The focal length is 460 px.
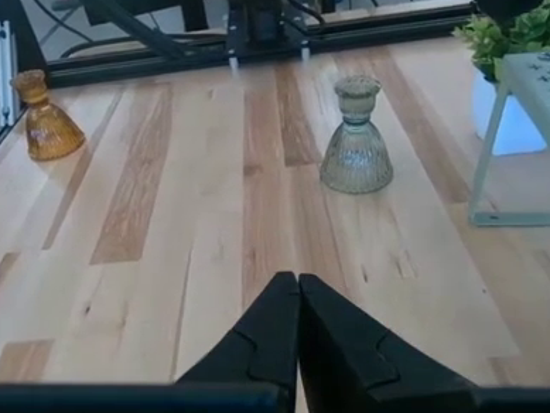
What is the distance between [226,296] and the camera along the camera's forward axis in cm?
34.5

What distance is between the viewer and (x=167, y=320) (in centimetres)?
33.2

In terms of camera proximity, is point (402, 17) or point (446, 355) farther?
point (402, 17)

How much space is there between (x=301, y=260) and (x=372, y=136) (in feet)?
0.445

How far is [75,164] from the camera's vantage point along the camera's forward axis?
516 millimetres

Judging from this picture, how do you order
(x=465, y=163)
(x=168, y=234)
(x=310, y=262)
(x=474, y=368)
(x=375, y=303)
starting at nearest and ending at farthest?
(x=474, y=368) < (x=375, y=303) < (x=310, y=262) < (x=168, y=234) < (x=465, y=163)

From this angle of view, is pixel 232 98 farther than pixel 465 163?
Yes

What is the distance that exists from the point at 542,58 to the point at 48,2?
74.2 cm

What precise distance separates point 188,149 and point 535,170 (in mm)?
346

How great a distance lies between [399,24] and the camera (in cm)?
70.3

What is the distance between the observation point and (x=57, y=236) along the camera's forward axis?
1.374 feet

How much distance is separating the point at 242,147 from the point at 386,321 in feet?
0.866

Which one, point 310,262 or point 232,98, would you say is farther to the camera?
point 232,98

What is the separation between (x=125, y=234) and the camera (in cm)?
41.2

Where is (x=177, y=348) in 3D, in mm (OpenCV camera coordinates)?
(-67, 98, 312)

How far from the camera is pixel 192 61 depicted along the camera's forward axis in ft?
2.262

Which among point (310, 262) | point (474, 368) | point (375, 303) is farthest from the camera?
point (310, 262)

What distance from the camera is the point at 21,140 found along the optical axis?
1.894 feet

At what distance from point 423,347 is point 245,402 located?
0.950 ft

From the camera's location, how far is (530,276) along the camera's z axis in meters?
0.333

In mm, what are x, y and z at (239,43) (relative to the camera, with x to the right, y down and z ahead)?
(-54, -245, 690)

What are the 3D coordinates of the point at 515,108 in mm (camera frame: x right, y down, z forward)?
(210, -86, 411)

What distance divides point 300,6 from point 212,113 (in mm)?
220
